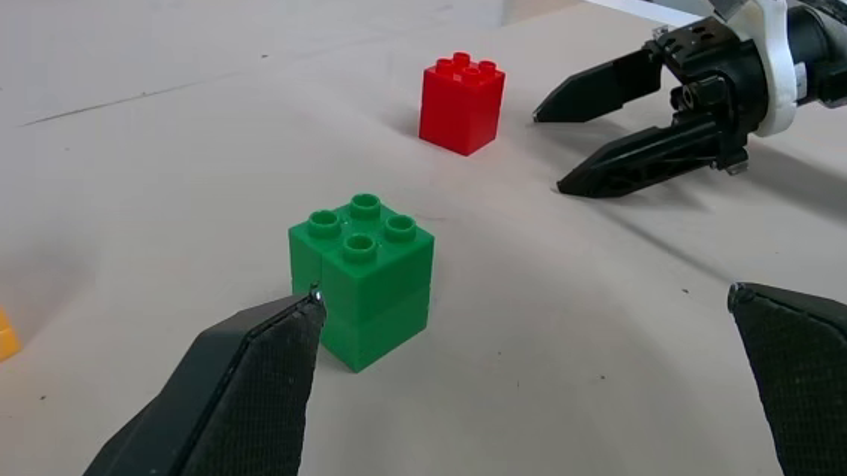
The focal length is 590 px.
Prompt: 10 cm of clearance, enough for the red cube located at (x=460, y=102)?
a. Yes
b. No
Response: a. Yes

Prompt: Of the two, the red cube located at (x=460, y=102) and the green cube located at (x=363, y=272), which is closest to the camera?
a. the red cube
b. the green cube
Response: b. the green cube

